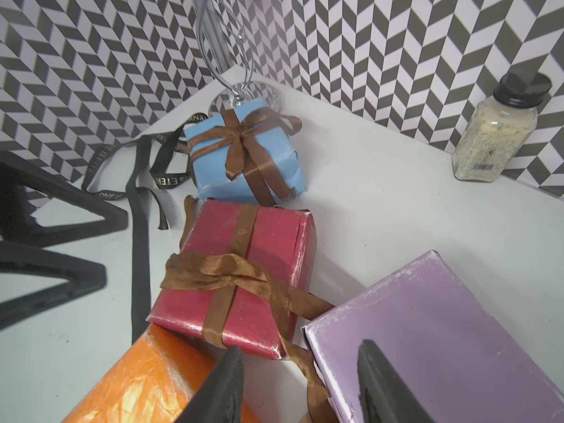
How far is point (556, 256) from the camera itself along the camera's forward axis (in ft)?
0.88

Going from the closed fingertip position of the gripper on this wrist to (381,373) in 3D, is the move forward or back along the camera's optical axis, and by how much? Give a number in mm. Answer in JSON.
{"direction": "back", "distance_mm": 22}

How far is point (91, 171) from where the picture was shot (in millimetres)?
476

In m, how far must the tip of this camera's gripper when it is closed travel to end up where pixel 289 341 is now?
0.12

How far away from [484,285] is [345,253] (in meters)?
0.15

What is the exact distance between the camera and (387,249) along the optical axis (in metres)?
0.30

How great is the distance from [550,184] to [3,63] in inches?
31.03

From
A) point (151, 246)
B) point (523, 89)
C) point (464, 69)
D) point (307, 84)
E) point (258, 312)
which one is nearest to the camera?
point (258, 312)

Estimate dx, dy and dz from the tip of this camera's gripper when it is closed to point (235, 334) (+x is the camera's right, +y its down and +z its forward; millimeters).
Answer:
(-44, 44, 105)

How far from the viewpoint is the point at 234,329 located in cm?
20.0

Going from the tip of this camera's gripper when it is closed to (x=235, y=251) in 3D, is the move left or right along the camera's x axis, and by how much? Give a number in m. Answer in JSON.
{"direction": "left", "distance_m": 0.051}

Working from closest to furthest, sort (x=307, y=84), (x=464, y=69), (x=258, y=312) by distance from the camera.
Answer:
(x=258, y=312) < (x=464, y=69) < (x=307, y=84)

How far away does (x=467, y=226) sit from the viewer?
0.992 ft

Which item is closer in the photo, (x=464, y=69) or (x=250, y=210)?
(x=250, y=210)

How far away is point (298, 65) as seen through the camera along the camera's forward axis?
47.9 centimetres

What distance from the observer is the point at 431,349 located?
0.553 ft

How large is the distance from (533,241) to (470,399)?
233 millimetres

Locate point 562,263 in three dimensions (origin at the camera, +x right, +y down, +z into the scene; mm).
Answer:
(315, 55, 264)

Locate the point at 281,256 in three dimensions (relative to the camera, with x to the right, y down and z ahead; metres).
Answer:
(0.000, 0.041, 0.229)

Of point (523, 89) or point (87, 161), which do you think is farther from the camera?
point (87, 161)

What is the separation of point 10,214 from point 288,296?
21.0cm

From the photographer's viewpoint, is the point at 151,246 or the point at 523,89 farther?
the point at 151,246

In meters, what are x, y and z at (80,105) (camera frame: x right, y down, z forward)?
(-0.389, -0.190, 0.461)

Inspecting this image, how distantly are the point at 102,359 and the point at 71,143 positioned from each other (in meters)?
0.40

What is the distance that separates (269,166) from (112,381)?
0.26m

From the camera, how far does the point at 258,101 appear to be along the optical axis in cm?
37.7

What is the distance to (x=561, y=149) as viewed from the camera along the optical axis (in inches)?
10.67
